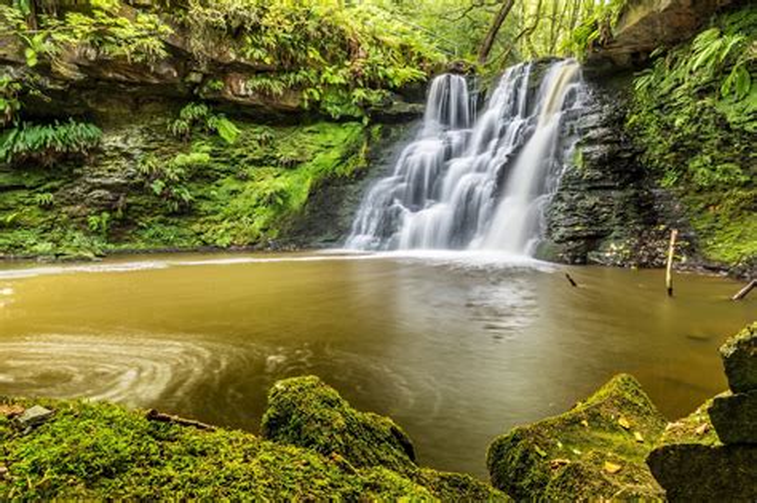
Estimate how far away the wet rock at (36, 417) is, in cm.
115.8
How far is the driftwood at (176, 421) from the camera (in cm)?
125.4
